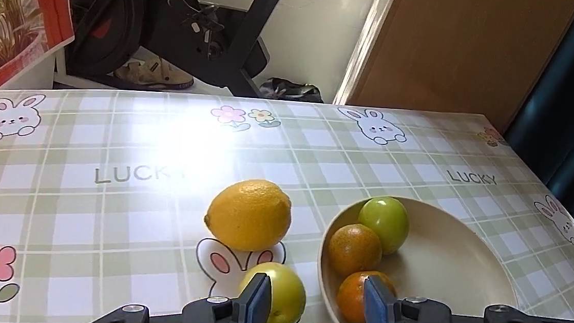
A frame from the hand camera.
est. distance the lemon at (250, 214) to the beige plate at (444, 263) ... 19.5 centimeters
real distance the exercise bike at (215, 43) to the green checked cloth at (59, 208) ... 82.8 centimeters
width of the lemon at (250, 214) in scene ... 5.8 centimeters
